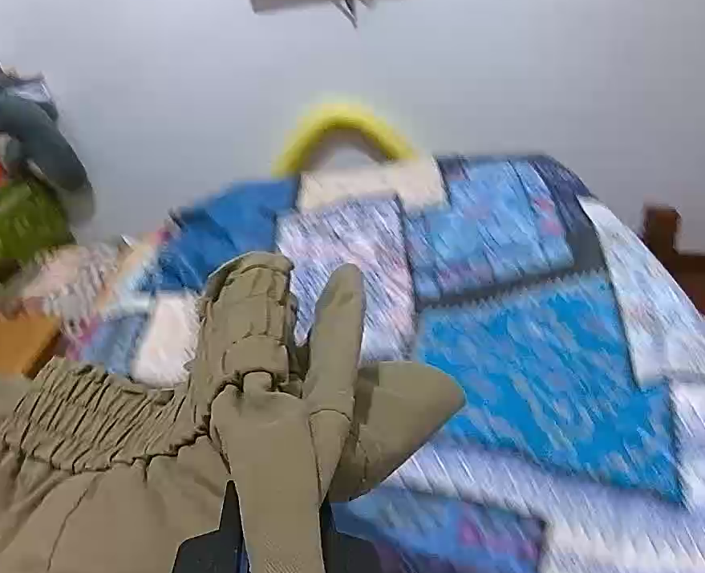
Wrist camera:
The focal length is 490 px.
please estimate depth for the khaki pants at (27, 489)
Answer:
Approximately 15.4 centimeters
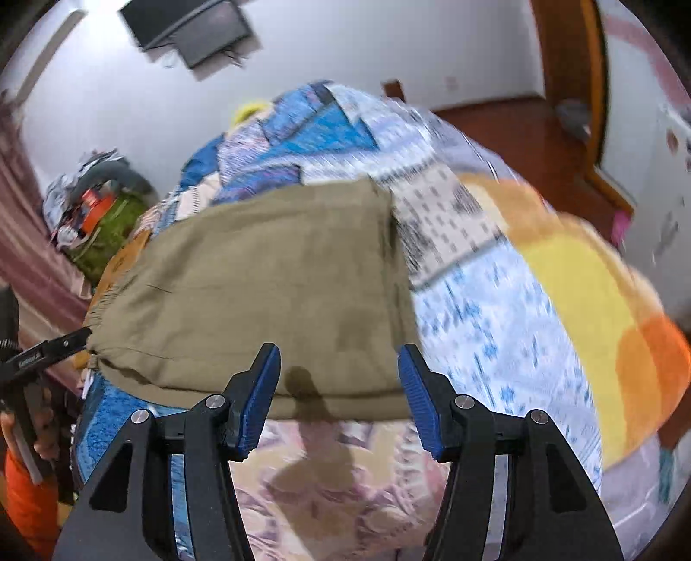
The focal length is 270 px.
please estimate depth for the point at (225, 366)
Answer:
Approximately 14.8 centimeters
